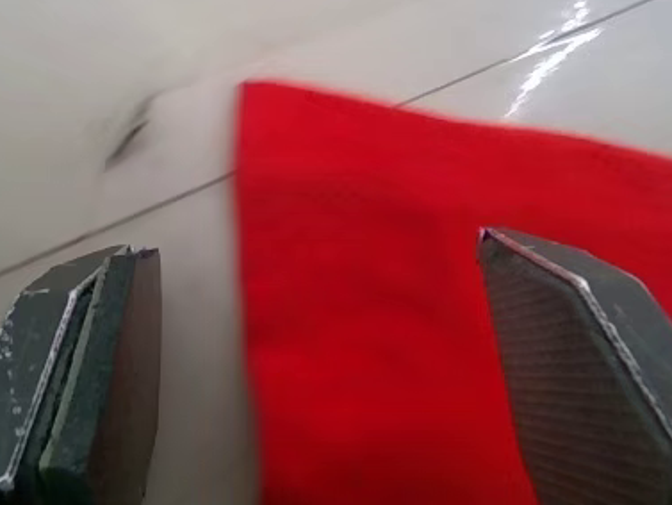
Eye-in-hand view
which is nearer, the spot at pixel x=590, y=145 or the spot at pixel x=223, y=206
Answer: The spot at pixel x=223, y=206
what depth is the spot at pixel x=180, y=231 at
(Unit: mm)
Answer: Approx. 108 mm
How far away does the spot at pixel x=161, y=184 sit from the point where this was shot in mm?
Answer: Approx. 110 mm
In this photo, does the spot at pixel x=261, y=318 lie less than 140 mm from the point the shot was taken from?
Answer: Yes
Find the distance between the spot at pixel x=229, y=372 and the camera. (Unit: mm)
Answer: Approx. 99 mm
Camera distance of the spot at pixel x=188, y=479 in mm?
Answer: Approx. 90 mm
